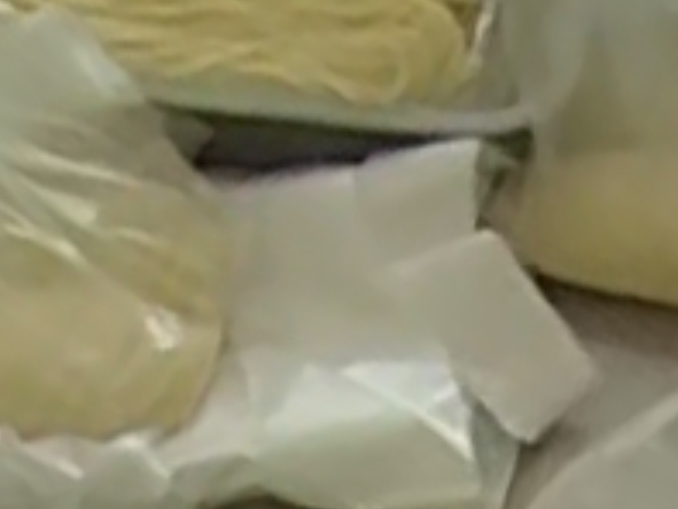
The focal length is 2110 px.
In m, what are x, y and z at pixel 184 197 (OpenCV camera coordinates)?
(-0.058, -0.021, 0.785)

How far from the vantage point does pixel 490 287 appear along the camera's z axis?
0.756m

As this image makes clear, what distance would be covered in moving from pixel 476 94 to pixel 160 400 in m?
0.178

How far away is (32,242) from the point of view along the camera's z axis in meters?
0.704

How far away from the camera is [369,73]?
31.90 inches

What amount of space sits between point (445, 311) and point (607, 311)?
0.081 metres

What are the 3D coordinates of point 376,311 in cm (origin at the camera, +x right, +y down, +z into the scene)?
(1.3, 2.0, 75.7)

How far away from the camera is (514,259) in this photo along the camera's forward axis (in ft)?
2.495

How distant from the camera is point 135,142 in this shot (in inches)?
30.77

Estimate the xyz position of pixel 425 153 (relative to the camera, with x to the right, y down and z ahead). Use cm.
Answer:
(3.1, -3.7, 76.5)

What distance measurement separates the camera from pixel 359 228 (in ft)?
2.521

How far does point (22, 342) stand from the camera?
707 millimetres

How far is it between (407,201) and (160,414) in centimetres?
11.9

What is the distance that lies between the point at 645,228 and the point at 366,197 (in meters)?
0.107

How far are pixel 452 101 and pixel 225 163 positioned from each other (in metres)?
0.092

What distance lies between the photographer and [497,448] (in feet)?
2.449

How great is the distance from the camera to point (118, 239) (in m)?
0.741

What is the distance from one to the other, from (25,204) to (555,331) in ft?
0.637
